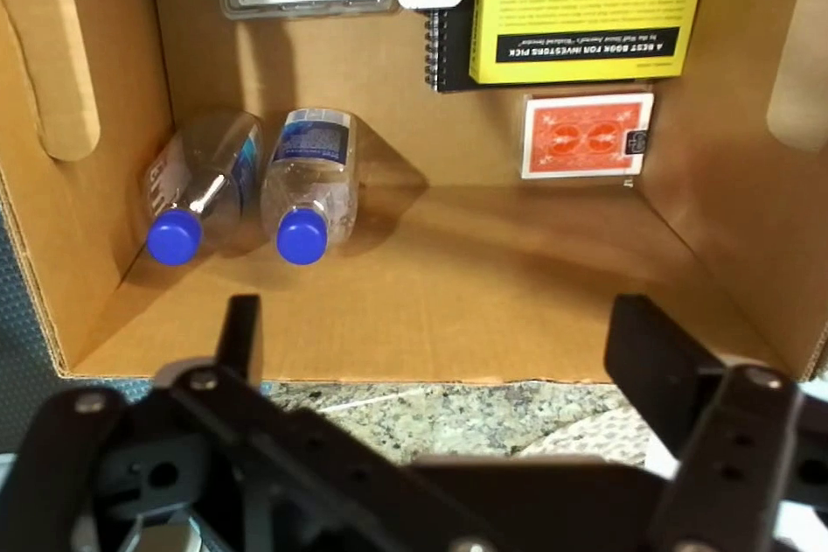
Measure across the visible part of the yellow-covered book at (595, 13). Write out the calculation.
True size ≈ 14.3 cm
Opposite edges: (475, 13), (694, 13)
Apparent size = 694 - 475 = 219 px
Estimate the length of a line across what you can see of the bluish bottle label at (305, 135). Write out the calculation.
True size ≈ 4.8 cm
Opposite edges: (281, 134), (348, 138)
Apparent size = sqrt((348 - 281)^2 + (138 - 134)^2) = 67 px
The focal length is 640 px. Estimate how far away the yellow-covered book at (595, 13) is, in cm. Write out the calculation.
Distance = focal length * true size / apparent size = 640 * 14.3 / 219 = 41.8 cm
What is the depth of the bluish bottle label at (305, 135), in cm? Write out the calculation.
Distance = focal length * true size / apparent size = 640 * 4.8 / 67 = 45.9 cm
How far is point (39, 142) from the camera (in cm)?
32.4
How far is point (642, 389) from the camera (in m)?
0.145
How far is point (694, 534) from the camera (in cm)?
7.2
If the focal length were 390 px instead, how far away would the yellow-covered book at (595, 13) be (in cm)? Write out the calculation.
Distance = focal length * true size / apparent size = 390 * 14.3 / 219 = 25.5 cm
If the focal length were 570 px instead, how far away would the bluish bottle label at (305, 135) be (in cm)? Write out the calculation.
Distance = focal length * true size / apparent size = 570 * 4.8 / 67 = 40.8 cm
